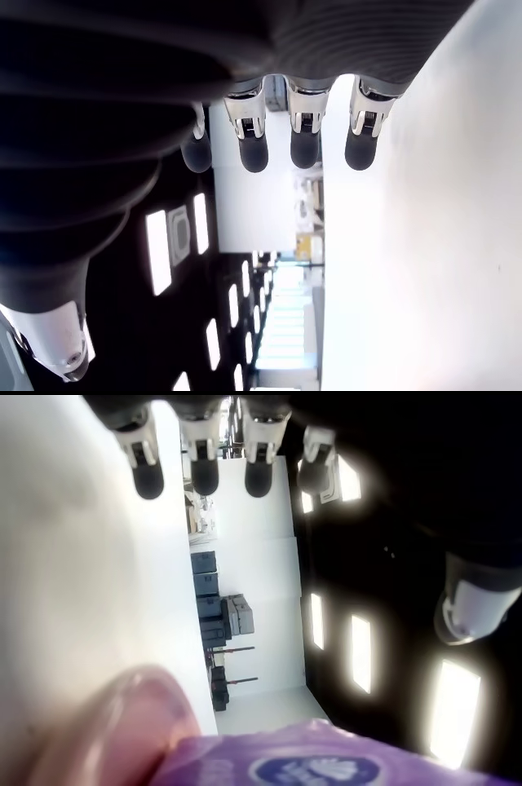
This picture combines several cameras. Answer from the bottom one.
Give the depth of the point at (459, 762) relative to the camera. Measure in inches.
65.4 inches
